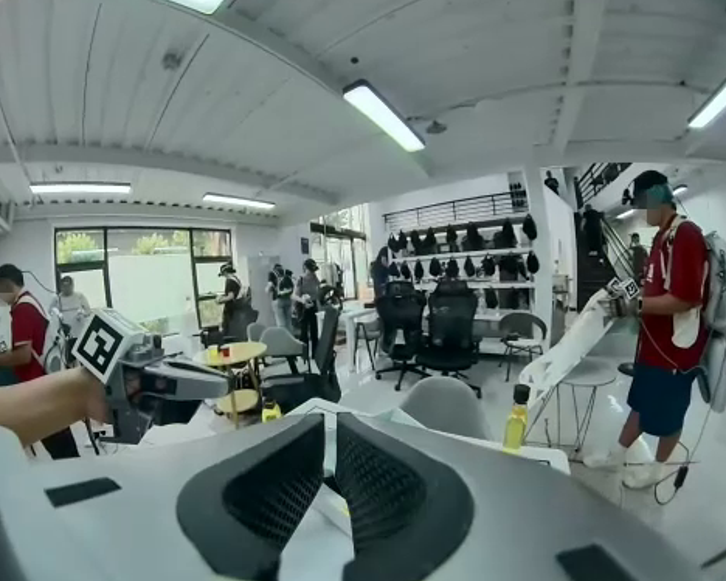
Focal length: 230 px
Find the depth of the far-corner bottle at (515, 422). About 0.41 m
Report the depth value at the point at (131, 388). About 0.17 m
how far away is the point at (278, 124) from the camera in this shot About 2.07 m
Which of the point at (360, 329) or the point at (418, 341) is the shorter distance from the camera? The point at (418, 341)
